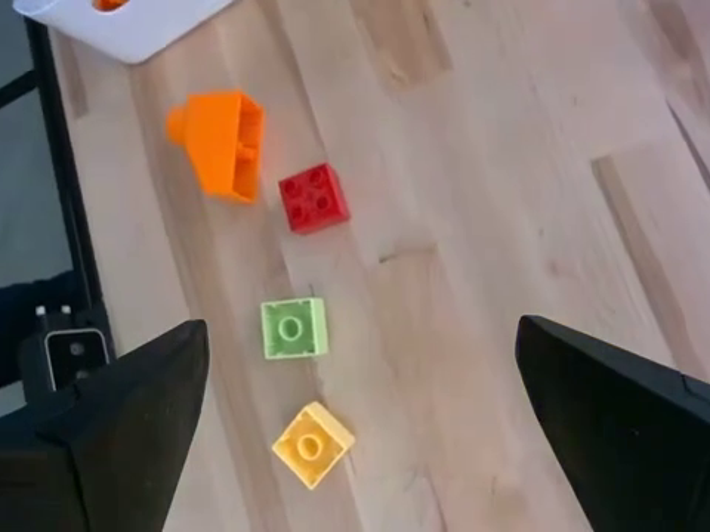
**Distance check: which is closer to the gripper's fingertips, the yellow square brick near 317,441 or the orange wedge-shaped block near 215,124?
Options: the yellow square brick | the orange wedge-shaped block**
the yellow square brick

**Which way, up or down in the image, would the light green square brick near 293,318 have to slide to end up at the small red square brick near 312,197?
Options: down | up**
up

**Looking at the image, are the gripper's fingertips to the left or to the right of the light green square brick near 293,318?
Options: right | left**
right

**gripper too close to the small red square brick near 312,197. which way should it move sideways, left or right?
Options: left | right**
right

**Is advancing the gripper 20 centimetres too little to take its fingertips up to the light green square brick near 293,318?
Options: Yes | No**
No

